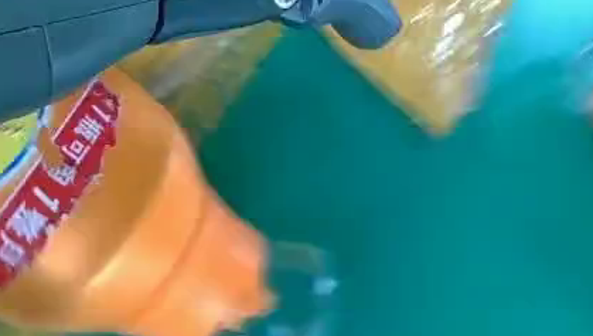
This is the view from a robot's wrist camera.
> Where along the depth axis is the point at (303,150), counting from the camera?
10.2 in.
> the point at (355,209) further than 5 in from cam
Yes.
> From the camera's viewpoint, is the point at (440,149) closer in than the point at (157,67)?
No.
> The point at (425,145) and the point at (464,240): distance?
1.9 in.
> For this image, determine the depth of the point at (425,145).
11.6 in.
> Range to the point at (365,226)?
10.5 in.
> What's the camera's distance to the point at (464,240)?
11.7 in.
